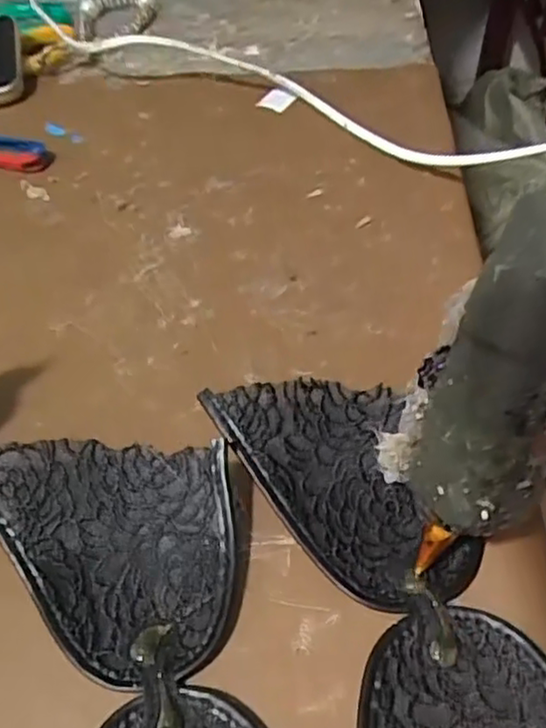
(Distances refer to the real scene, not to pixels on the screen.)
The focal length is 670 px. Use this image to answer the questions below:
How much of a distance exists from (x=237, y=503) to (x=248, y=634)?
0.054m

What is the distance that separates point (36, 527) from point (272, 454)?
95 mm

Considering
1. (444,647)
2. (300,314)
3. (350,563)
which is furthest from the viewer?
(300,314)

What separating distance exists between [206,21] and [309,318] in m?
0.314

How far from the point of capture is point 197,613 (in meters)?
0.235

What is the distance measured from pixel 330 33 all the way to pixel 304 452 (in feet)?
1.199

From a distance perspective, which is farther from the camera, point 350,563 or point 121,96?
point 121,96

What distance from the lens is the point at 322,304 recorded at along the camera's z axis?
0.342 meters

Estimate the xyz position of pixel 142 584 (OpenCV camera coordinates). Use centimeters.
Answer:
(-4.9, 8.4, 24.3)

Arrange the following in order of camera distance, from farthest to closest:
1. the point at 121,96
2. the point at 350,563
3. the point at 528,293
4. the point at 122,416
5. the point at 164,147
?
the point at 121,96, the point at 164,147, the point at 122,416, the point at 350,563, the point at 528,293

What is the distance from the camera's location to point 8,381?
316 millimetres

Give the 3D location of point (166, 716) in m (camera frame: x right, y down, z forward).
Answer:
(-0.036, 0.119, 0.212)

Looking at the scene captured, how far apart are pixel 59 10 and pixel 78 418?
38.0 cm

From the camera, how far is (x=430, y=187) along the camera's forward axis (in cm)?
39.6

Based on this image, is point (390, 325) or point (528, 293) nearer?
point (528, 293)

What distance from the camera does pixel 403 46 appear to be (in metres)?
0.488

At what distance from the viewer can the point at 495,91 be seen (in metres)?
1.165

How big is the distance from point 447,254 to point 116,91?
0.883 ft

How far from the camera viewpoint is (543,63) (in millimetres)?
1237

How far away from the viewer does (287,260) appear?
1.179ft

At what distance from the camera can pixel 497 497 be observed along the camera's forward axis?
0.209 metres

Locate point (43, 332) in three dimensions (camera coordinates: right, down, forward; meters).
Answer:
(-0.115, -0.015, 0.338)

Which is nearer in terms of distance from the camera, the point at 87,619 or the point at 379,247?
the point at 87,619
